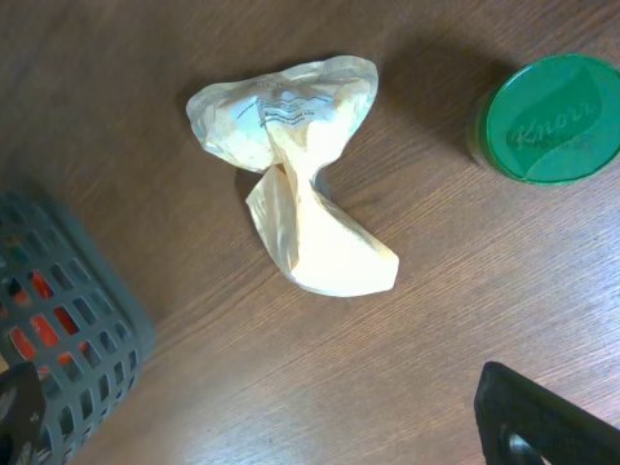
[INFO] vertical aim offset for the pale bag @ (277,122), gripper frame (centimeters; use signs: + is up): +2.3
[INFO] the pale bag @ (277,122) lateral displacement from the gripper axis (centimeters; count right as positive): +0.7
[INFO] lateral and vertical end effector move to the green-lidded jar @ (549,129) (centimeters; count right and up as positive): +14.8, +2.9
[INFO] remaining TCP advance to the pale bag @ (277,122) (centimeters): 20.3
